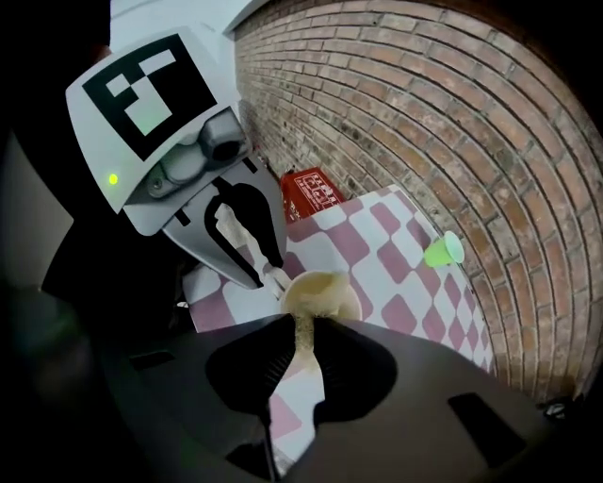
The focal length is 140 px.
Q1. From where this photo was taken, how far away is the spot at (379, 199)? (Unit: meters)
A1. about 0.358 m

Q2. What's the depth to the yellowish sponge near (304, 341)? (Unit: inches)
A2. about 4.2 in

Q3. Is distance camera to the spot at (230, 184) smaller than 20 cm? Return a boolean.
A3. true

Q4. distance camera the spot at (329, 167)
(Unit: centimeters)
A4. about 66.5 cm

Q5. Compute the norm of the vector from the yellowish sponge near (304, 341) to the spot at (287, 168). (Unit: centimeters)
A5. about 117.7 cm

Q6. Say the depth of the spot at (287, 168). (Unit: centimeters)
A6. about 105.5 cm

